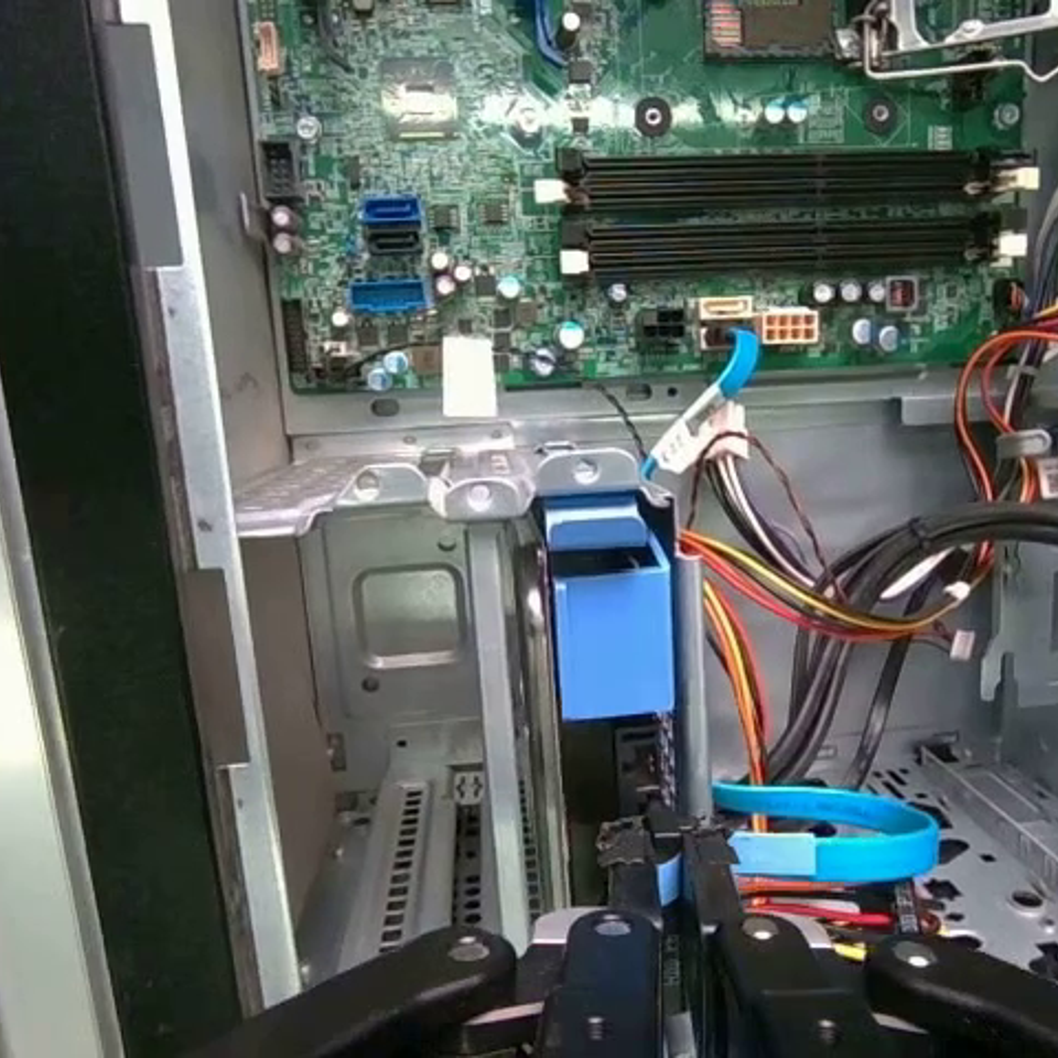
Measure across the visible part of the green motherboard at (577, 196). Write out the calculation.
Physical size ≈ 23.2 cm
Edges: (263, 196), (1003, 196)
Size in the image = 1003 − 263 = 740 px
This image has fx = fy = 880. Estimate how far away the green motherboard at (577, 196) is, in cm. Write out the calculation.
Depth = focal length × physical size ÷ size in the image = 880 × 23.2 ÷ 740 = 27.6 cm
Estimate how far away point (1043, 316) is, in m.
0.272
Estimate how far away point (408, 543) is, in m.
0.299
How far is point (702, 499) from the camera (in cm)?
30.2
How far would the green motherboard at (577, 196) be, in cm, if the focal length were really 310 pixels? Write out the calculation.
Depth = focal length × physical size ÷ size in the image = 310 × 23.2 ÷ 740 = 9.7 cm
